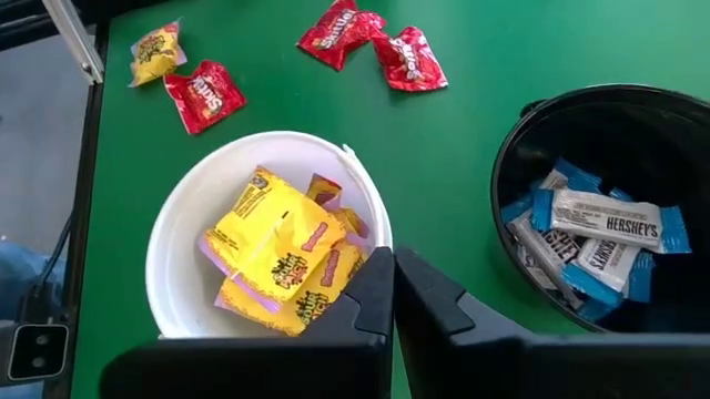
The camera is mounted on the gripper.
Input: checking depth order, the white bucket located at (178, 255) or pixel (378, 50) nearer the camera?
Output: white bucket located at (178, 255)
Input: Estimate depth: the black bucket located at (521, 145). (Unit: inches)
Output: 9.2
Input: Depth estimate for pixel (335, 17), please. (Unit: inches)
Output: 16.1
Input: Between pixel (140, 85) and pixel (364, 180), what's closest to the camera?
Output: pixel (364, 180)
Input: Estimate depth: pixel (454, 131). (Unit: inches)
Output: 13.6
Input: ok so pixel (655, 176) and pixel (434, 85), which one is further away from the camera in this shot
Output: pixel (434, 85)
Input: What is the Euclidean distance between the black bucket located at (521, 145) and the white bucket located at (178, 255) in inches?
Output: 9.4
